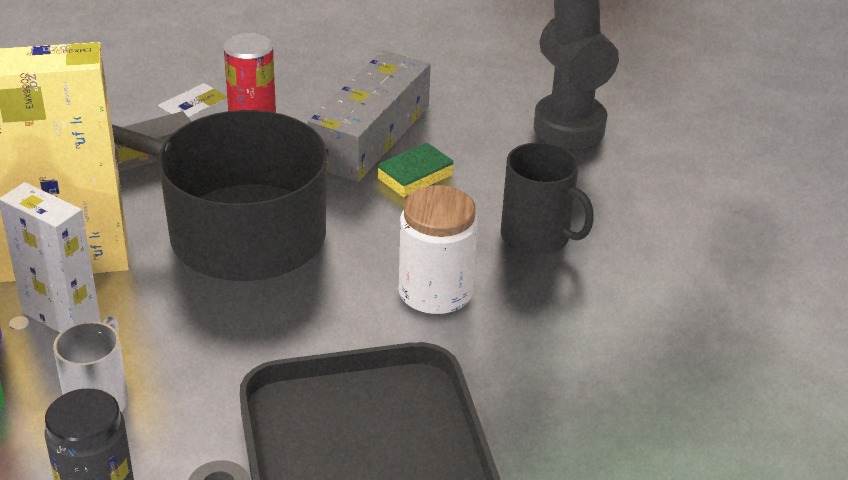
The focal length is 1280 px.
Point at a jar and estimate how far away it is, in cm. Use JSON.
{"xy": [87, 437], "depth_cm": 115.6}
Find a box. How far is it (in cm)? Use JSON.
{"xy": [372, 113], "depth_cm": 169.2}
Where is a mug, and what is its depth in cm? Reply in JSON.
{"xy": [541, 204], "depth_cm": 153.8}
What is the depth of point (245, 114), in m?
1.61
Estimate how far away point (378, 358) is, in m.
1.41
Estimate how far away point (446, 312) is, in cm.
148.6
